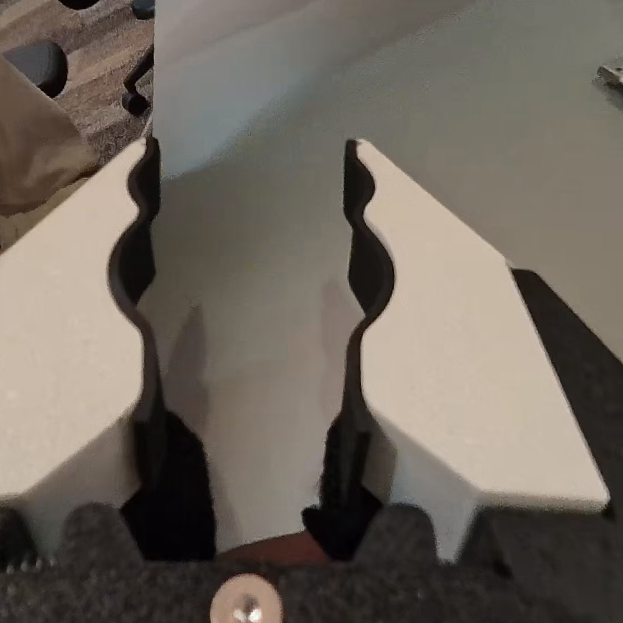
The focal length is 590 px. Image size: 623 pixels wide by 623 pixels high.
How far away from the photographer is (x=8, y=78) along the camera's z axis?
0.29 m

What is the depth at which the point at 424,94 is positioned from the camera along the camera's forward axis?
258 mm

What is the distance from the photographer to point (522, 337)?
0.282 ft

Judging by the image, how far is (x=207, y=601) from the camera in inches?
2.18

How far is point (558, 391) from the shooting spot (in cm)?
7.9

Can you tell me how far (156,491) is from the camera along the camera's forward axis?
8.14 inches
